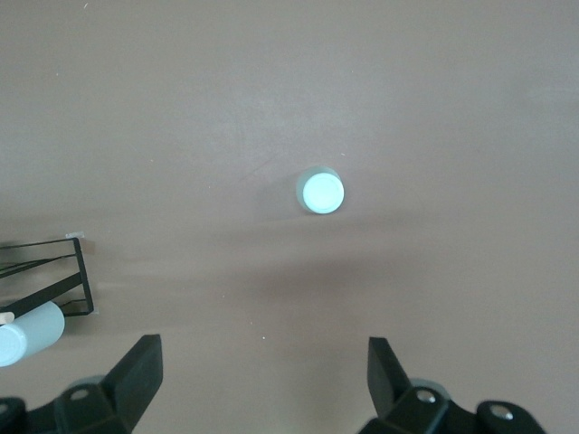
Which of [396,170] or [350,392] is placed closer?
[396,170]

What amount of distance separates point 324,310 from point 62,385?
0.482 m

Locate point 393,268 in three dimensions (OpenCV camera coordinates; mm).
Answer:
(169, 83, 583)

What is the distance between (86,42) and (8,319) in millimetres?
409

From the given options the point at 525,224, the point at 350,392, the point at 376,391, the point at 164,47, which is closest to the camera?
the point at 376,391

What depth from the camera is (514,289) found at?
58.9 cm

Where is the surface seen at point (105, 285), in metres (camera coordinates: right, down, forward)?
(-0.315, 0.113, 0.587)

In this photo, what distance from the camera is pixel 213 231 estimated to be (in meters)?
0.574

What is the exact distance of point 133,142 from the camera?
1.813ft

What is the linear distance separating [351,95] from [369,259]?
264 mm

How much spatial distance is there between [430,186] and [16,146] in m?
0.665

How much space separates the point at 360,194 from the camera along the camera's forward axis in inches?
22.27

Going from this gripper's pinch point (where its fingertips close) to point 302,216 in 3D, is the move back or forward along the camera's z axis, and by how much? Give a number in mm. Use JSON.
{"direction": "forward", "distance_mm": 407}

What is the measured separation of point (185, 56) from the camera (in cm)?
53.4

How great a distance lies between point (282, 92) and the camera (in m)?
0.542

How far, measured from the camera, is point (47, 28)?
52.7 centimetres

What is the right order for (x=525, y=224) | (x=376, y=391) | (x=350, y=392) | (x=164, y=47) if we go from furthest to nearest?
1. (x=350, y=392)
2. (x=525, y=224)
3. (x=164, y=47)
4. (x=376, y=391)

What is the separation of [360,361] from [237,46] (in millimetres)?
555

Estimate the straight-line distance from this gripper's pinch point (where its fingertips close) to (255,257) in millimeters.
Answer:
419

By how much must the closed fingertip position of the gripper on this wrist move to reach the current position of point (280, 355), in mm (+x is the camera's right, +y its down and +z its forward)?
(-8, 179, 442)

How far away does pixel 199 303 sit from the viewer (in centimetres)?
59.2

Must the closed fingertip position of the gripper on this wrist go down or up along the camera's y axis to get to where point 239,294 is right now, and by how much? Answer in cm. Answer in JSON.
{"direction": "down", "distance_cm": 6.8}

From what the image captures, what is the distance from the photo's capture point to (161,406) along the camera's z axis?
0.620 meters

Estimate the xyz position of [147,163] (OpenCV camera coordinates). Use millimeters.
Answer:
(-231, -88, 557)

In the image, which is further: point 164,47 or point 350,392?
point 350,392

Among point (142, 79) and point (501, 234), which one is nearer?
point (142, 79)

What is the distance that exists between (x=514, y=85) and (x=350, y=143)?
0.270m
